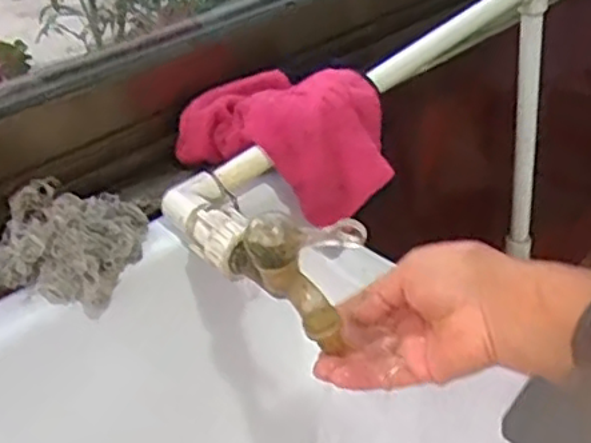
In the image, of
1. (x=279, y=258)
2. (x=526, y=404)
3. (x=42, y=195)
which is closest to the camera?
(x=526, y=404)

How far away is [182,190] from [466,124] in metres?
0.695

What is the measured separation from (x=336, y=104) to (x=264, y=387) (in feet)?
0.826

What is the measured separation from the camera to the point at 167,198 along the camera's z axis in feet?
1.801

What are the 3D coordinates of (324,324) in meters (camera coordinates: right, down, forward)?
(0.018, 0.062, 0.460)

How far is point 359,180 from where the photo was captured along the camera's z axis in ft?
1.931

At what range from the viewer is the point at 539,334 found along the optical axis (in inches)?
15.78

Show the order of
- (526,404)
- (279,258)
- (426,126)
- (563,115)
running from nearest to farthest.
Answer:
(526,404)
(279,258)
(426,126)
(563,115)

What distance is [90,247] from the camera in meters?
0.494

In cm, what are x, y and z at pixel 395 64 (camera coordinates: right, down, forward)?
(10.7, -16.8, 81.4)

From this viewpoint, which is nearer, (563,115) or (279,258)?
(279,258)

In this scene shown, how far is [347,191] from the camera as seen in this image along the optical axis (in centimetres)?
58.5

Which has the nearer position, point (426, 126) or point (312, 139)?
point (312, 139)

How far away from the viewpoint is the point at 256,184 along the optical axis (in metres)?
0.604

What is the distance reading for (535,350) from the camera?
1.325ft

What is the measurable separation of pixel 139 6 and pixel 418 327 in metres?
1.756

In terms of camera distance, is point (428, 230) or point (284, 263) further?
point (428, 230)

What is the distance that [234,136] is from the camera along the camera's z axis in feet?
1.994

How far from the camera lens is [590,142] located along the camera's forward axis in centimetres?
178.5

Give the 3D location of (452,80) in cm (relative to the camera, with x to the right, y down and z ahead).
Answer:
(22.9, -20.5, 110.6)

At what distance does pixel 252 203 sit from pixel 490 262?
0.235 m

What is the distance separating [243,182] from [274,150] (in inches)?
1.34

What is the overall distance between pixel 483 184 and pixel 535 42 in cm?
42.6
